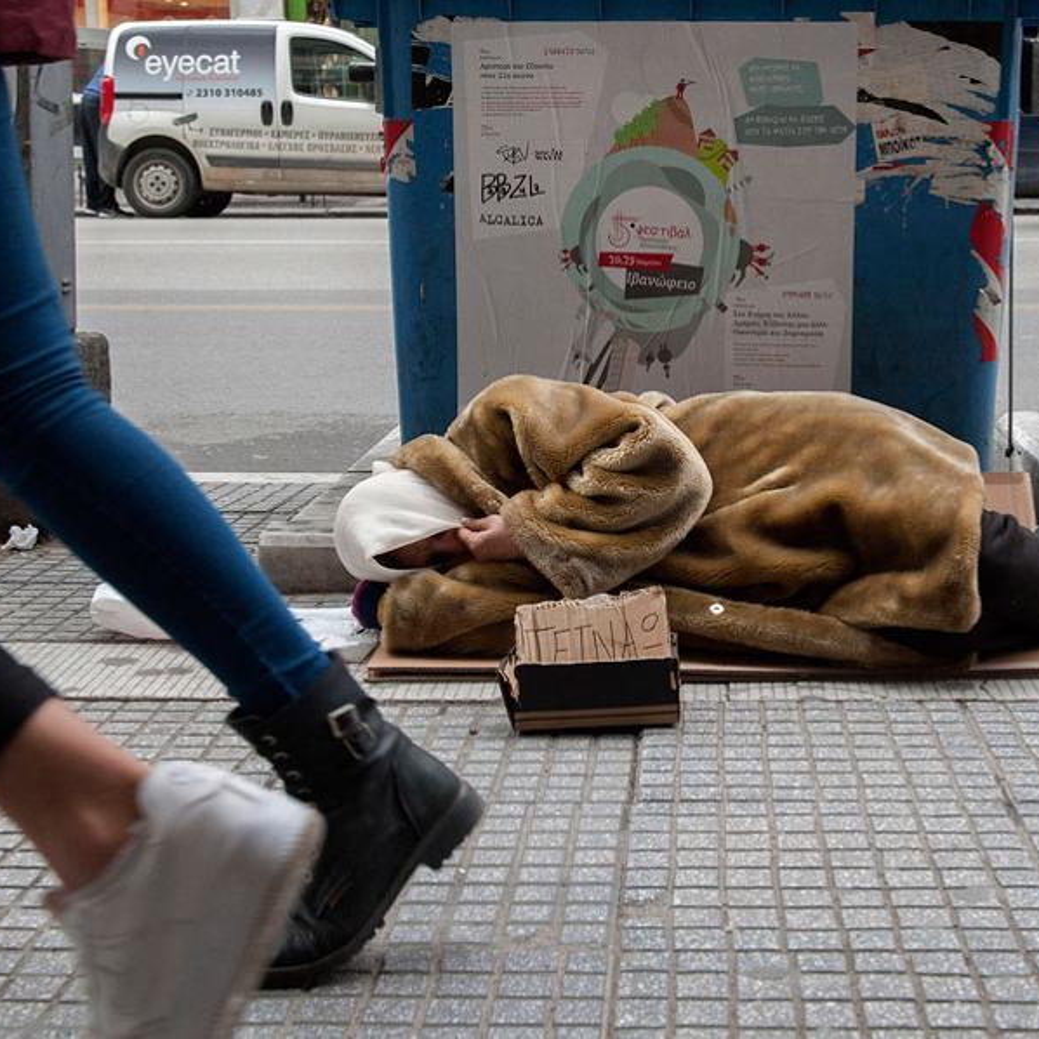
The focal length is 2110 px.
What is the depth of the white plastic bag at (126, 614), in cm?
414.8
